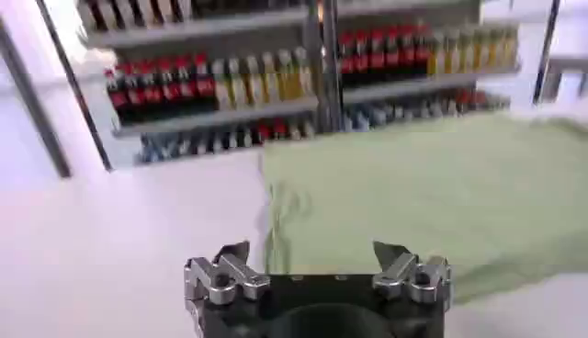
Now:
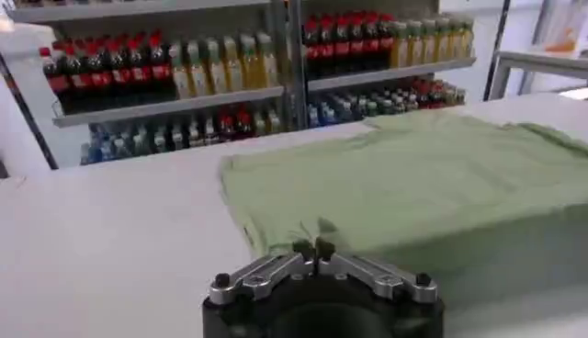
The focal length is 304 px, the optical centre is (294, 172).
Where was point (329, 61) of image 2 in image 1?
[364, 74]
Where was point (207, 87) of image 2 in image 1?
[245, 100]
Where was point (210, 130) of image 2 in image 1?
[248, 141]
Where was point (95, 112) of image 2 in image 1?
[146, 125]
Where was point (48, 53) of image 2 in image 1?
[111, 73]
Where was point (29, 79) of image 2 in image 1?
[96, 99]
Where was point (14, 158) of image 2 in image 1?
[78, 168]
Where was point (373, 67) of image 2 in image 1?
[409, 77]
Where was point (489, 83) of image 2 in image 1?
[538, 88]
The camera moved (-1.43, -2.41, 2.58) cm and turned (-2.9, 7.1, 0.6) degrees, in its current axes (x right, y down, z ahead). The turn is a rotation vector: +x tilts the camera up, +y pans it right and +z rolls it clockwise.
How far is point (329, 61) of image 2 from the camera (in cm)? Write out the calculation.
In image 1: (364, 74)
Lens distortion: small
Corrected for the turn = (364, 74) rotated by (2.9, -7.1, -0.6) degrees = (325, 58)
Shift in x = 325 - 329 = -4 px, too small to triangulate
Estimated depth: about 134.7 cm
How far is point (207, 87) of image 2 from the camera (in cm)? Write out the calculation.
In image 1: (245, 100)
Lens distortion: small
Corrected for the turn = (245, 100) rotated by (2.9, -7.1, -0.6) degrees = (204, 82)
Shift in y = 82 - 87 = -5 px, too small to triangulate
Estimated depth: about 124.0 cm
